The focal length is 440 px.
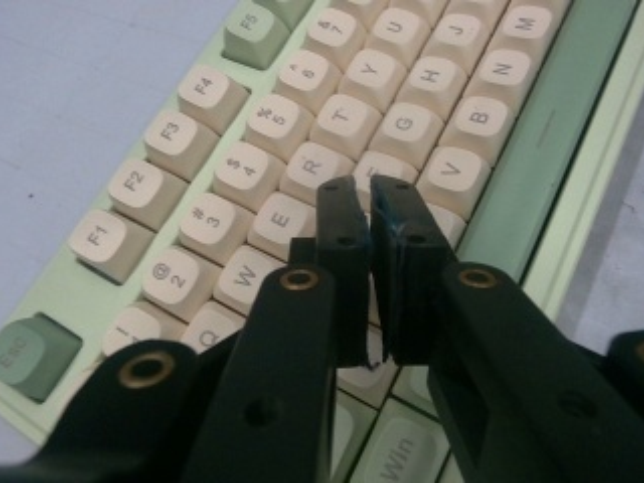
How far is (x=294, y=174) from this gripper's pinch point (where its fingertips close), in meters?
0.03

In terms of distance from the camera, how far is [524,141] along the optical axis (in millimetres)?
119

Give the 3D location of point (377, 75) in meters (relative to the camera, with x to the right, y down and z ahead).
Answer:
(0.017, -0.052, 0.137)

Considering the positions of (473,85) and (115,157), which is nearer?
(473,85)

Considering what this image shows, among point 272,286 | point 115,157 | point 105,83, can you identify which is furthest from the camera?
point 105,83

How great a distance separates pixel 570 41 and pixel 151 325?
0.15 metres

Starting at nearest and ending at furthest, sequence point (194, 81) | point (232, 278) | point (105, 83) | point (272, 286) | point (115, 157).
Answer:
point (272, 286)
point (232, 278)
point (194, 81)
point (115, 157)
point (105, 83)

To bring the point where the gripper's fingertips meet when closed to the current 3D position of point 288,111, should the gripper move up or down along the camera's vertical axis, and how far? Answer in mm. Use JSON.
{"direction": "up", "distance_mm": 35}

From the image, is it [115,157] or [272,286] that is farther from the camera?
[115,157]

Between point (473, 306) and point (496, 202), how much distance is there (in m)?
0.06

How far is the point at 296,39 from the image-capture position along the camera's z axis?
0.15m

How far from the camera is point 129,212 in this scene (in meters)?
0.13

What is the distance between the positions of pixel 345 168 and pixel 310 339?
0.251ft

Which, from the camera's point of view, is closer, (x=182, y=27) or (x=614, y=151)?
(x=614, y=151)

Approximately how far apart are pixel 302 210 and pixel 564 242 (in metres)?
0.07

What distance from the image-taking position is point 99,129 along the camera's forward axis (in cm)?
20.2

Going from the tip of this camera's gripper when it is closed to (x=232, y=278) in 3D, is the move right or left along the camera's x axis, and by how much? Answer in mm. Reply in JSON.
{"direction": "left", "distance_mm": 34}

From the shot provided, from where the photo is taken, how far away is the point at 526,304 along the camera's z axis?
68 mm

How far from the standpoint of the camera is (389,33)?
0.14m

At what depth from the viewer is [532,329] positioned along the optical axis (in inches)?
2.46

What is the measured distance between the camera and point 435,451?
97 mm

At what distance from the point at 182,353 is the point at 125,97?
0.590ft

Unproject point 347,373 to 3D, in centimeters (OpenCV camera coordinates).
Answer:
(0.6, 3.2, 10.5)

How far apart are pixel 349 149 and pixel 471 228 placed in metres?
0.04

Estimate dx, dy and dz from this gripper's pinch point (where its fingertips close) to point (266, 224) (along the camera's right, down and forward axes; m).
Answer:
(-0.025, 0.000, 0.018)

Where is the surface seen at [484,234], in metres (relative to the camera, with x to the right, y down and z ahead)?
(0.043, -0.002, 0.113)

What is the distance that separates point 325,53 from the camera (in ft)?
0.47
